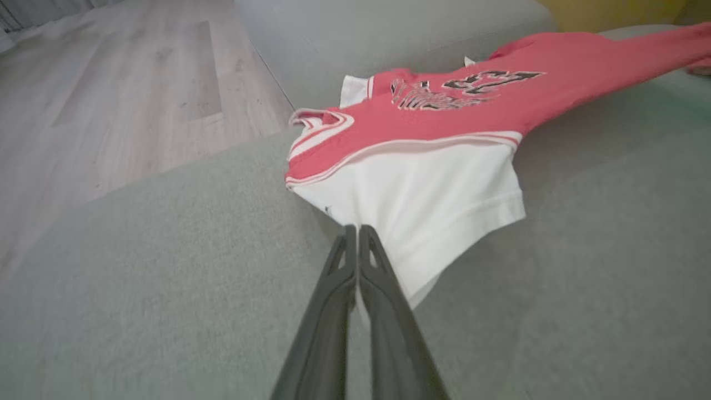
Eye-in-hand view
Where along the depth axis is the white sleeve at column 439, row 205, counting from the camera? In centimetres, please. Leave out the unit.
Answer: 14.7
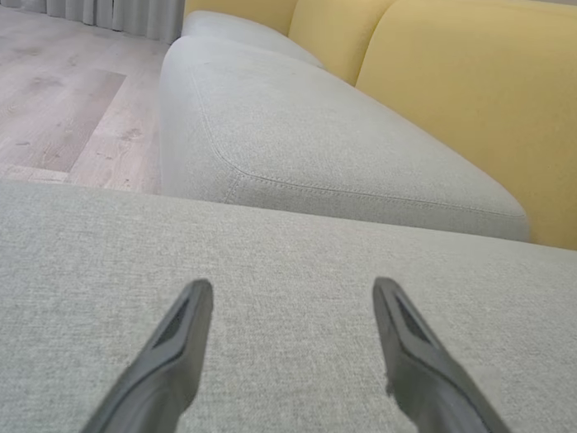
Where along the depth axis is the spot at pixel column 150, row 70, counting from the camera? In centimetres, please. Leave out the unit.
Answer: 228.5
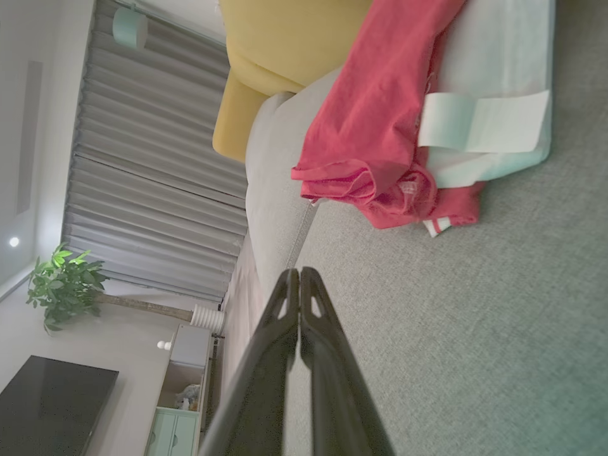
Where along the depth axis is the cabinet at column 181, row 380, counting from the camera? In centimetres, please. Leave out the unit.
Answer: 263.8
